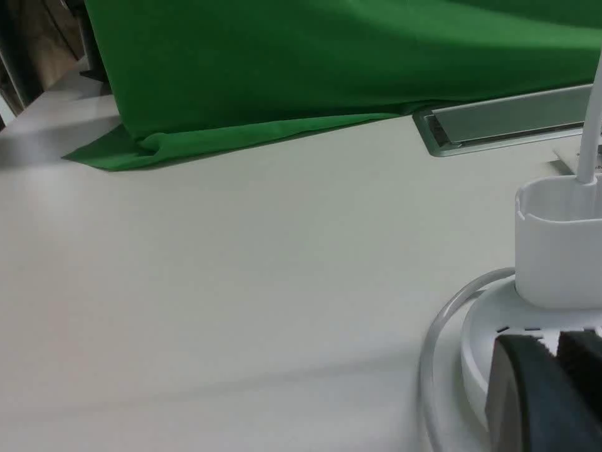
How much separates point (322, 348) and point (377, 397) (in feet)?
0.17

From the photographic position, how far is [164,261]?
0.45 meters

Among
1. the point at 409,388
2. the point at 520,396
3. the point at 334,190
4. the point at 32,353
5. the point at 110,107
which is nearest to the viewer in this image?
the point at 520,396

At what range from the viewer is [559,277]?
0.921ft

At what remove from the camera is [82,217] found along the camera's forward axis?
0.54 metres

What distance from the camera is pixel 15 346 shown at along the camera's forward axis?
39.9cm

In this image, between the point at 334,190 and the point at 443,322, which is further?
the point at 334,190

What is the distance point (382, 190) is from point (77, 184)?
32.8 cm

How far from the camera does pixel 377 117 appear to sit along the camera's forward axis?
596mm

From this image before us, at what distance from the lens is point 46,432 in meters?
0.33

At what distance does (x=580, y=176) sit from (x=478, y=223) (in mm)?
137

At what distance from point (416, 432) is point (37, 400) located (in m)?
0.23

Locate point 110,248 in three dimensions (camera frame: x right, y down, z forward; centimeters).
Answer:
(-15.8, 1.9, 48.2)

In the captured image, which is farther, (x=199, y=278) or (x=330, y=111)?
(x=330, y=111)

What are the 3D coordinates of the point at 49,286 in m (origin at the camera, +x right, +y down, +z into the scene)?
(-0.195, 0.047, 0.452)

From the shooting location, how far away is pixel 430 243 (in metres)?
0.40

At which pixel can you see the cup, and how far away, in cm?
(593,251), 26.7 cm

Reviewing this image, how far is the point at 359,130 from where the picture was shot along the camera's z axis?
0.58m
